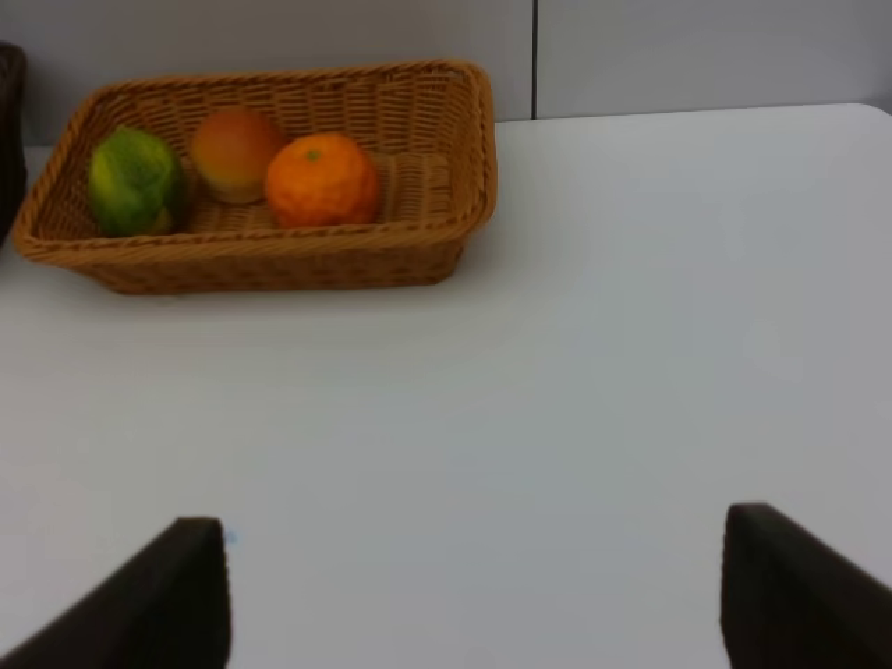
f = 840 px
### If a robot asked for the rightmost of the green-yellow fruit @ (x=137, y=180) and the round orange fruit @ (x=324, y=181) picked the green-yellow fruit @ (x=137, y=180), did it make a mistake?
yes

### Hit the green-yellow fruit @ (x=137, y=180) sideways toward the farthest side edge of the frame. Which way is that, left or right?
right

